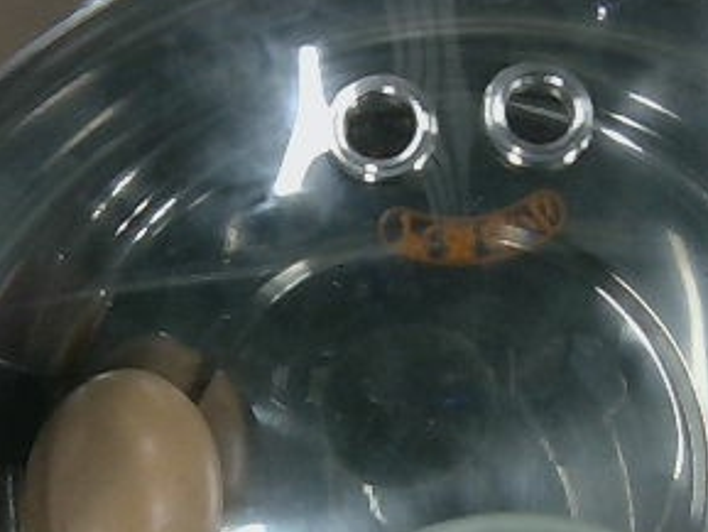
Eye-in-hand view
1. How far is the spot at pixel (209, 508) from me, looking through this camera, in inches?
Somewhere near 10.1 inches.
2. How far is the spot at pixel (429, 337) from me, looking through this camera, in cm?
Somewhere near 29.0 centimeters.
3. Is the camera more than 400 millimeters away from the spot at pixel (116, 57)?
no
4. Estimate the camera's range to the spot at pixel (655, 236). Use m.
Its depth is about 0.271 meters.
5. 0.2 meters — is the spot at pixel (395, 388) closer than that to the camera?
no
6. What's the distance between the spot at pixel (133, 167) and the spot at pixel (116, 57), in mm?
Approximately 30 millimeters.
